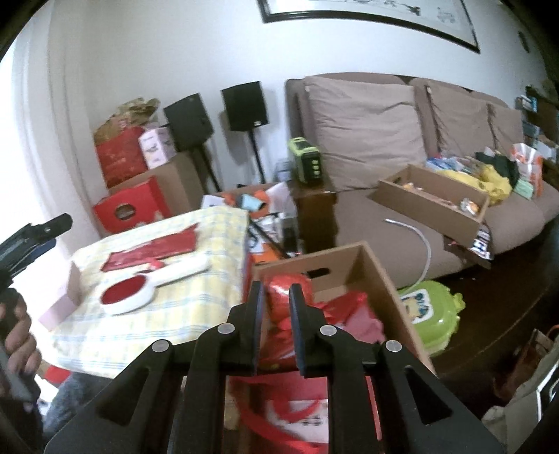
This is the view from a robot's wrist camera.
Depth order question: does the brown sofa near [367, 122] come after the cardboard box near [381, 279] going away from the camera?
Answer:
yes
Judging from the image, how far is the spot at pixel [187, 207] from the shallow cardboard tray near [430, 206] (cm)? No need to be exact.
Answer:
90 cm
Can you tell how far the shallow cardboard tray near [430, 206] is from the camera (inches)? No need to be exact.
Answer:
20 in
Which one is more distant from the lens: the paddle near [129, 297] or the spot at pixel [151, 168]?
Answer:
the spot at pixel [151, 168]
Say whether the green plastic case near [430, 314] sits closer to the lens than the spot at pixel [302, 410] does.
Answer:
no
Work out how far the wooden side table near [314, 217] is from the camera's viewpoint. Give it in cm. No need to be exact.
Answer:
50 cm
